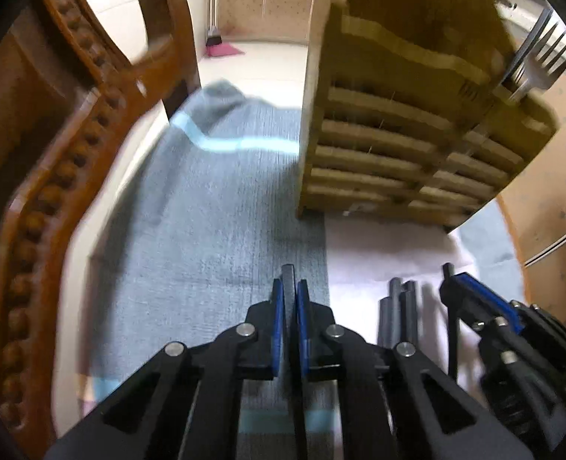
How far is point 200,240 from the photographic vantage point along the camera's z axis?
14.7 cm

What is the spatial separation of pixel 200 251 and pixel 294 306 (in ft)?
0.233

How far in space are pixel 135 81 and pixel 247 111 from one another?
13.9 centimetres

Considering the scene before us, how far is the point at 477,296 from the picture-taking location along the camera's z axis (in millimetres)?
86

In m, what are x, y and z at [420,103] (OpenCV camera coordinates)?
(0.054, -0.050, 0.069)

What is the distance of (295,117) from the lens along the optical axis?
0.219m

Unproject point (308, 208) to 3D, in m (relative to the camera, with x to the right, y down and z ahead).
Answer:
(0.018, -0.015, 0.163)

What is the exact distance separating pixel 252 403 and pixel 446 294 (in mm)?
130

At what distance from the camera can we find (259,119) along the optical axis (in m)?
0.213

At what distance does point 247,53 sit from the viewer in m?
1.272

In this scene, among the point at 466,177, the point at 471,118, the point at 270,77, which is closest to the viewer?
the point at 471,118

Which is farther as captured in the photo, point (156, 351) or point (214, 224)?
point (214, 224)

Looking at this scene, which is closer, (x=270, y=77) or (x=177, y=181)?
(x=177, y=181)

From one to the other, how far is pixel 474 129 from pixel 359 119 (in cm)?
5.8

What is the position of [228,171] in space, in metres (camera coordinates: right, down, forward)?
(-0.044, -0.047, 0.176)

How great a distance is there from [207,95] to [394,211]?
0.197m

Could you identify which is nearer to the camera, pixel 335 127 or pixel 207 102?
pixel 335 127

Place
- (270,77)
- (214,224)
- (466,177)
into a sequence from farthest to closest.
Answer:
(270,77), (214,224), (466,177)

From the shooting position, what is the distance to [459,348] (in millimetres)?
113

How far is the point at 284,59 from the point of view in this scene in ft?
4.094

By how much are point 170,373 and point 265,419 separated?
0.080m

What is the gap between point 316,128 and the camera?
0.090 metres

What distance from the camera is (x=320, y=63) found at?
0.203ft
